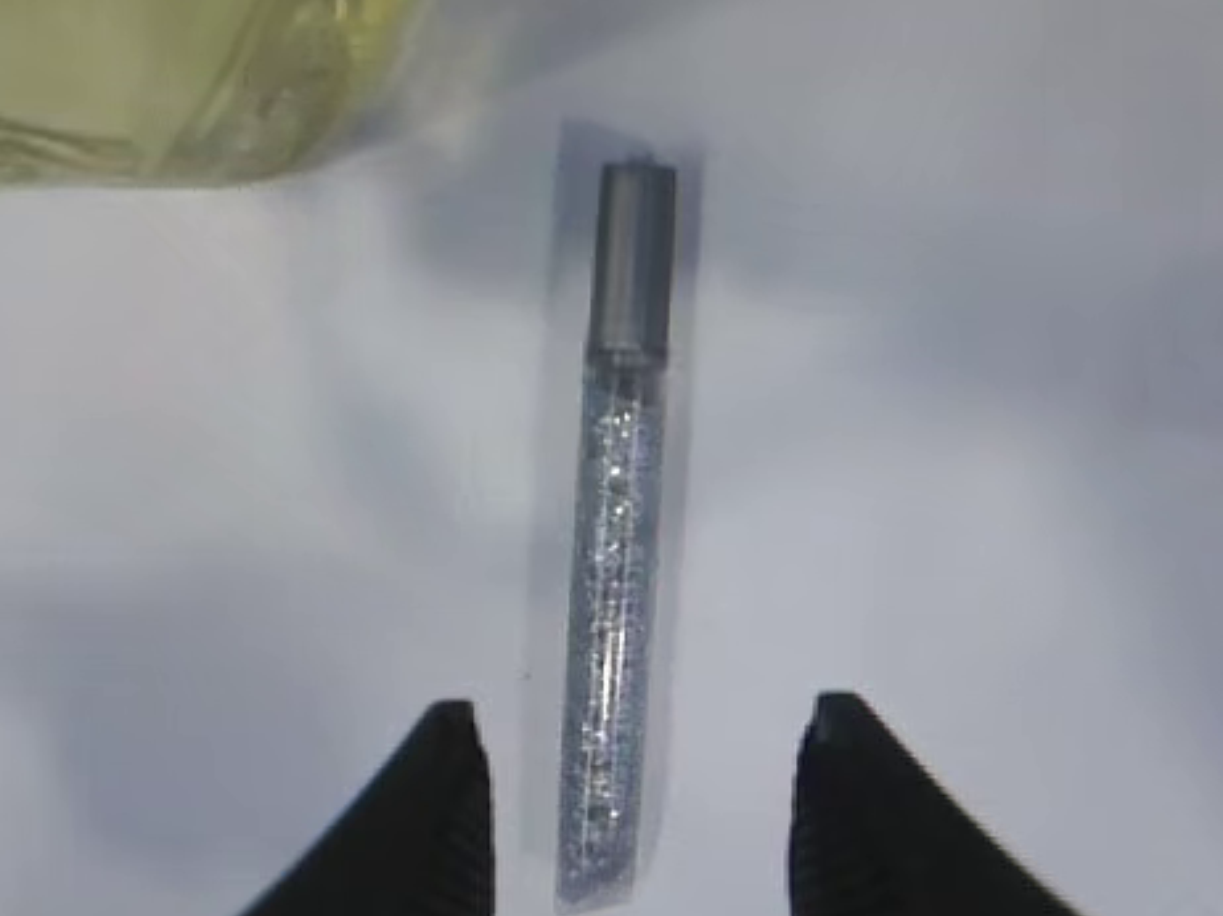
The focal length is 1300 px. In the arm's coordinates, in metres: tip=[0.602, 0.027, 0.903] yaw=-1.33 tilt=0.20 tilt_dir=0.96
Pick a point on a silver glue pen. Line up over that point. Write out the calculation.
Silver glue pen: pixel (620, 477)
Going straight down, the gripper lands at: (703, 439)
Gap right in the image ≈ -0.013 m
Gap up in the image ≈ -0.004 m
Image right, in the arm's axes = (cos(yaw), sin(yaw)) = (cos(-1.33), sin(-1.33)) = (0.238, -0.971)
Image up, in the arm's axes = (-sin(yaw), cos(yaw)) = (0.971, 0.238)
Move = gap right * image right + gap up * image up = -0.013 * (0.238, -0.971) + (-0.004) * (0.971, 0.238) = (-0.007, 0.012) m
Target = tip + move = (0.602, 0.027) + (-0.007, 0.012) = (0.595, 0.039) m
Length of the move = sqrt((-0.007)^2 + 0.012^2) = 0.014 m
Lined up before moving (within 0.02 m)? 0.014 < 0.02, so yes
